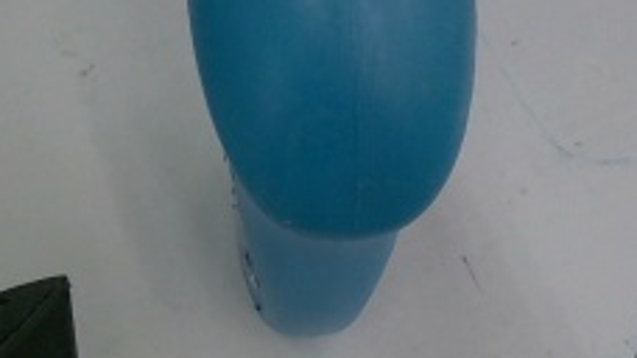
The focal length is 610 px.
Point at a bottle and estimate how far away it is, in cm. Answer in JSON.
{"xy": [331, 9], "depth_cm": 9.5}
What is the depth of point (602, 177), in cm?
27.5
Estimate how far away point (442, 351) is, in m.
0.253
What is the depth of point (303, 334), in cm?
23.9
